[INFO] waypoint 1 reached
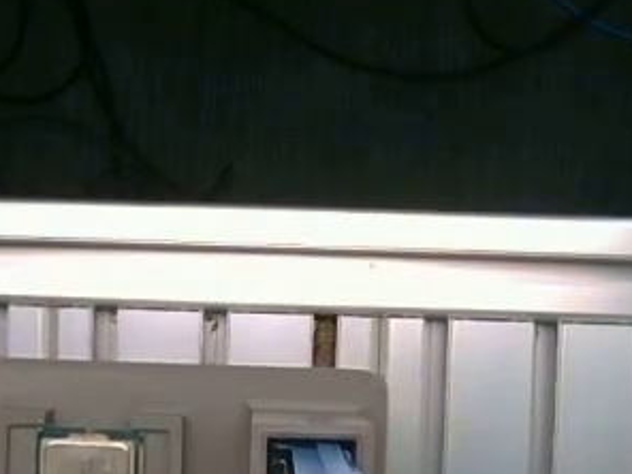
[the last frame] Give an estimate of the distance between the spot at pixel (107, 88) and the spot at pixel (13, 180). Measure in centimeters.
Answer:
17.5 cm
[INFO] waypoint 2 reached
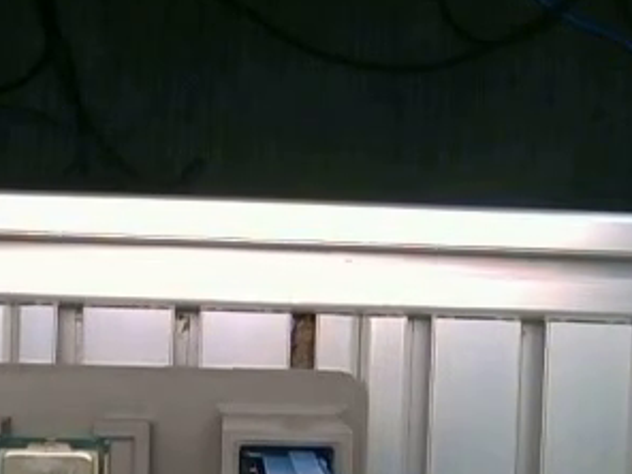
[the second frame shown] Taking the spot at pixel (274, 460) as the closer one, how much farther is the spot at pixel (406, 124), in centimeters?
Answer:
90.3 cm
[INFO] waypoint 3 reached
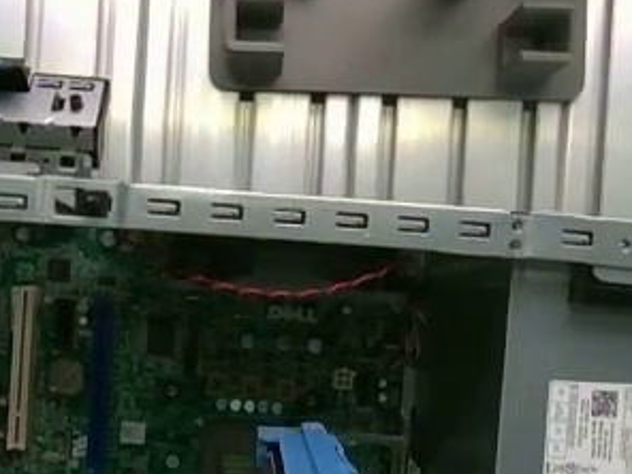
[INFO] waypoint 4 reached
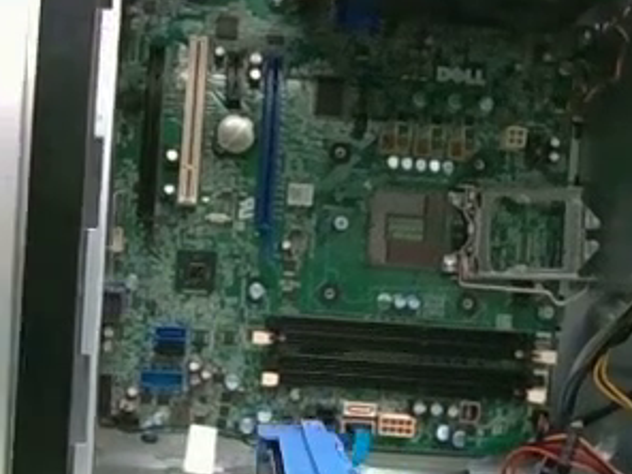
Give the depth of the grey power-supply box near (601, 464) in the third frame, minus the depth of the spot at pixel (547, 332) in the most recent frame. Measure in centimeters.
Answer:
-14.2 cm
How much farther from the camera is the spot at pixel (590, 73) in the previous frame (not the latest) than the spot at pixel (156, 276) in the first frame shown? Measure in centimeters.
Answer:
19.4 cm
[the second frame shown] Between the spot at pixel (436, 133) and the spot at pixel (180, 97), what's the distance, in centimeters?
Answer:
33.5 cm
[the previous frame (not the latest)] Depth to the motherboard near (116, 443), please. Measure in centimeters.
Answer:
43.9 cm
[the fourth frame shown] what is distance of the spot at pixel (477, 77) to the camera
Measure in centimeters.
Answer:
46.5 cm
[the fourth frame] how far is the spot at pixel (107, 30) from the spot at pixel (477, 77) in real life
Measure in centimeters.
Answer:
23.0 cm
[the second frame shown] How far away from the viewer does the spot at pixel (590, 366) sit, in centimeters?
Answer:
29.4 cm
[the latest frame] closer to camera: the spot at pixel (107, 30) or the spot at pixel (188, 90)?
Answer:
The spot at pixel (107, 30)
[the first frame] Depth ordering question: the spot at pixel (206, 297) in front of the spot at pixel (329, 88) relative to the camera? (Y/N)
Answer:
Y
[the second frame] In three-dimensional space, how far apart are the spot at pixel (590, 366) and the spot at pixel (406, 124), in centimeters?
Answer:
85.3 cm
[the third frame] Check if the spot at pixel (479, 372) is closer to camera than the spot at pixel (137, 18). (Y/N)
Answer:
Y
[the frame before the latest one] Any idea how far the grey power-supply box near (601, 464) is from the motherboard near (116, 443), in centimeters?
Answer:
24.7 cm
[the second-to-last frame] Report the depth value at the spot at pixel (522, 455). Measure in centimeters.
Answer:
31.7 cm
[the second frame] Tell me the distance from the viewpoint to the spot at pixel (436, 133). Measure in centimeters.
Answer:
112.9 cm
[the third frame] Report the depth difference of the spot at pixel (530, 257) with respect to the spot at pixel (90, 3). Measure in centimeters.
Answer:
-16.5 cm
